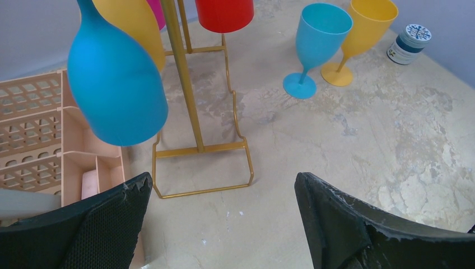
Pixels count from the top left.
> If the gripper were to line up with the peach lattice file organizer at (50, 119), would it shift left or right?
Left.
> Distance of the peach lattice file organizer from the lens?
Roughly 372 mm.
